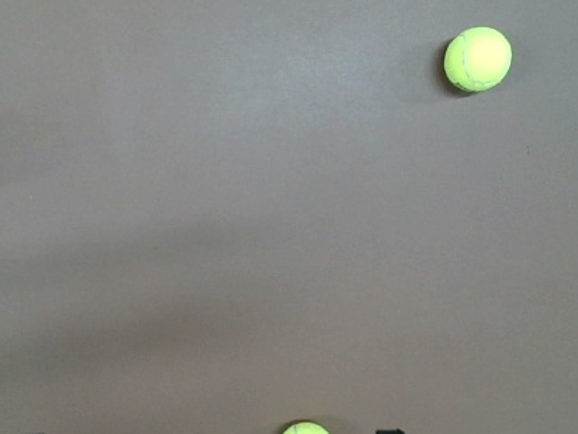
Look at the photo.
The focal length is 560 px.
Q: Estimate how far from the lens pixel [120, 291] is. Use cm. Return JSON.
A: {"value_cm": 64.6}
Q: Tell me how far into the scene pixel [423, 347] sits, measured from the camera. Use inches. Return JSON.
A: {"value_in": 27.1}
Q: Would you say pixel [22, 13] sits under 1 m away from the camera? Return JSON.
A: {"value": true}
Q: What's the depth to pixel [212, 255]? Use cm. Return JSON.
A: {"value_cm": 64.9}
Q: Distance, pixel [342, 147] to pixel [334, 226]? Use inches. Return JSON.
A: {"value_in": 3.6}
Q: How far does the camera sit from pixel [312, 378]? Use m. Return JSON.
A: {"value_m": 0.682}
